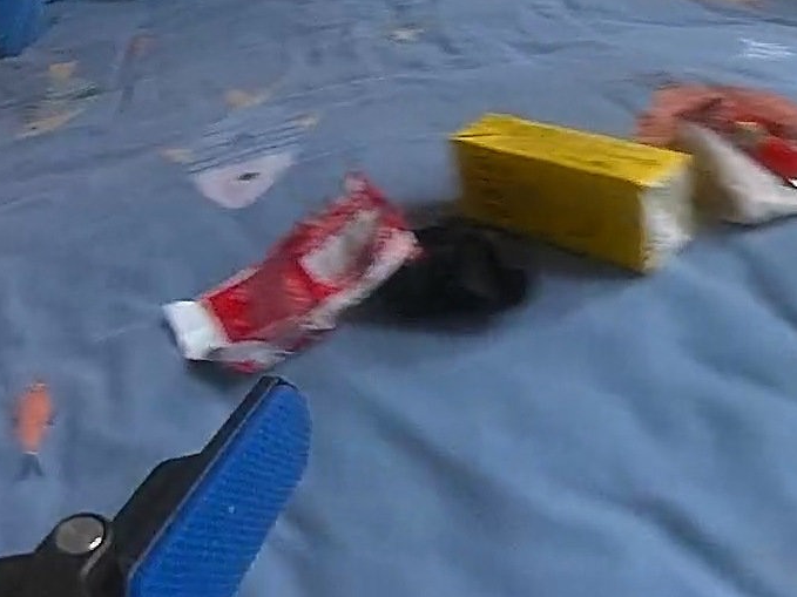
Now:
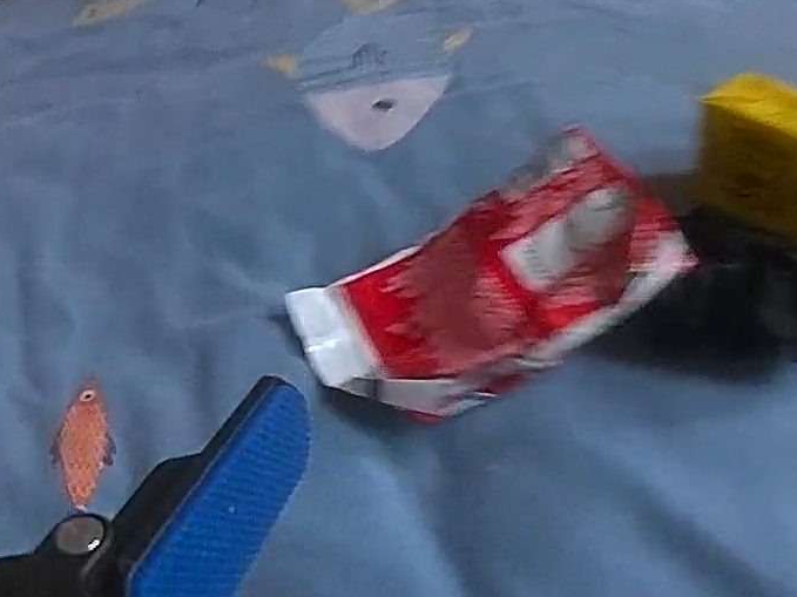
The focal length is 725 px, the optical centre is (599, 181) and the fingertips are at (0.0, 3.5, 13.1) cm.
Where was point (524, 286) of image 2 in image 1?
[314, 281]
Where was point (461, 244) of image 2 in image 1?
[279, 259]
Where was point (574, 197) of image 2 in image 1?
[348, 217]
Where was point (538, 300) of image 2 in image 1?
[320, 288]
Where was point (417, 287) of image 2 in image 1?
[250, 293]
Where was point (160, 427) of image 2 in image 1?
[86, 401]
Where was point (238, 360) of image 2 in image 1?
[138, 354]
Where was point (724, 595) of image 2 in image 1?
[428, 471]
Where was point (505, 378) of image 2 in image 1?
[298, 340]
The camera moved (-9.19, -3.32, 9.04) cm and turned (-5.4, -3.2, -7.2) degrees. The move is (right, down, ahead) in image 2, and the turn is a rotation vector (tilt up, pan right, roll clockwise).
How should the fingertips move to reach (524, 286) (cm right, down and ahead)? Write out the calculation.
Same point in image 1: (314, 281)
Lens distortion: too large to triangulate
Estimated depth ≈ 23.1 cm
Right of the camera = (x - centre x) * depth / focal length = (524 - 599) * 23.1 / 725 = -2.4 cm
Down from the camera = (y - centre y) * depth / focal length = (286 - 181) * 23.1 / 725 = 3.3 cm
Offset = (right, down, depth) - fingertips = (-2.4, 3.3, 23.1) - (0.0, 3.5, 13.1) = (-2.4, -0.2, 10.0) cm
Between the fingers? no
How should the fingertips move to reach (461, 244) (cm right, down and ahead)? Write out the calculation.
Same point in image 1: (279, 259)
Lens distortion: too large to triangulate
Estimated depth ≈ 24.7 cm
Right of the camera = (x - centre x) * depth / focal length = (461 - 599) * 24.7 / 725 = -4.7 cm
Down from the camera = (y - centre y) * depth / focal length = (244 - 181) * 24.7 / 725 = 2.1 cm
Offset = (right, down, depth) - fingertips = (-4.7, 2.1, 24.7) - (0.0, 3.5, 13.1) = (-4.7, -1.4, 11.6) cm
Between the fingers? no
